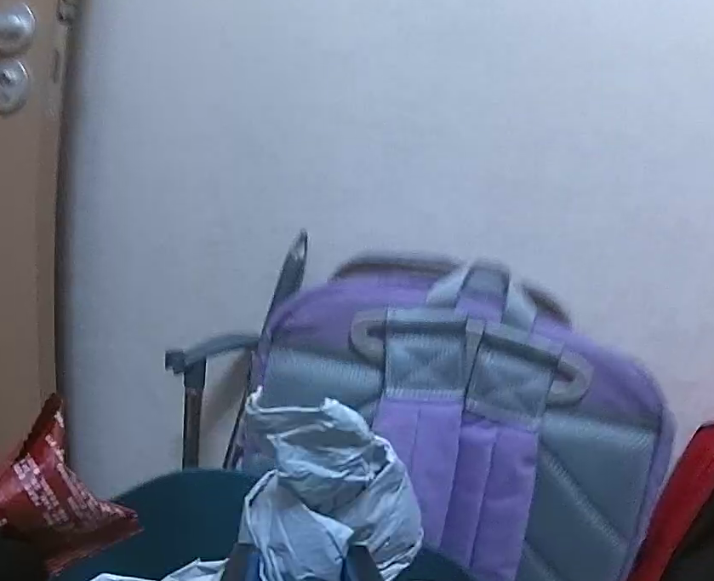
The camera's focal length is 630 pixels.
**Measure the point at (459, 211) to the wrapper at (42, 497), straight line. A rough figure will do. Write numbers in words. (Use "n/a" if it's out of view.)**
forty-eight centimetres

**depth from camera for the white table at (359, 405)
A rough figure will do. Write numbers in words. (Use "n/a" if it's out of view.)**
n/a

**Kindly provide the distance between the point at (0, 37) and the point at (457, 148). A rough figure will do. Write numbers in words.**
forty-eight centimetres

